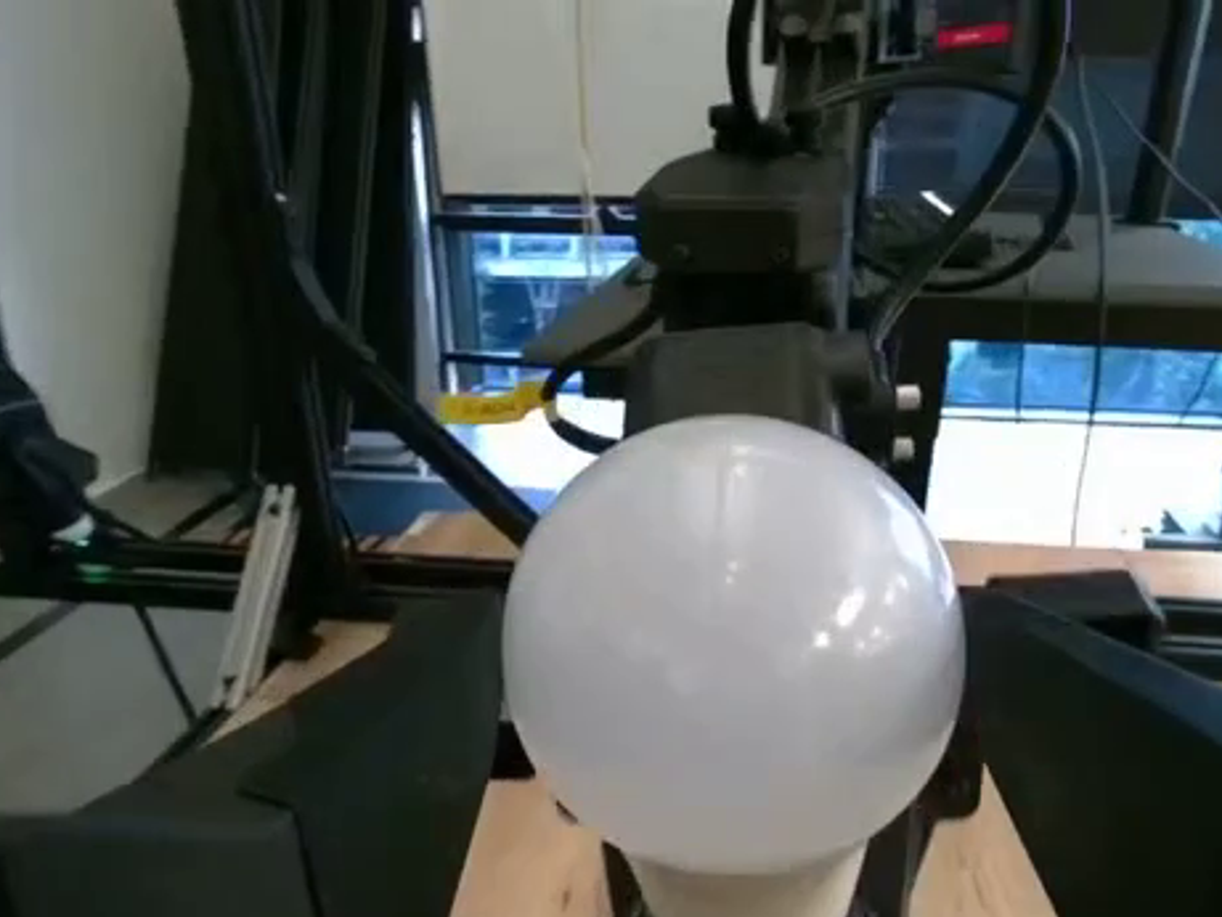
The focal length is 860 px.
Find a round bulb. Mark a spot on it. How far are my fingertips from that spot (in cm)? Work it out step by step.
Where the fingertips would meet: at (741, 625), depth ≈ 10.9 cm
Round bulb: at (738, 632), depth ≈ 9.5 cm
Forward = object depth - fingertip depth = 9.5 - 10.9 = -1.4 cm
Right of the fingertips ≈ -0.2 cm
Down from the fingertips ≈ -0.2 cm
Total distance = √(forward² + right² + down²) = √((-1.4)² + (-0.2)² + (-0.2)²) = 1.4 cm
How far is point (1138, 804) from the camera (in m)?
0.07
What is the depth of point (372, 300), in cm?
285.7
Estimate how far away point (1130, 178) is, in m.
1.23
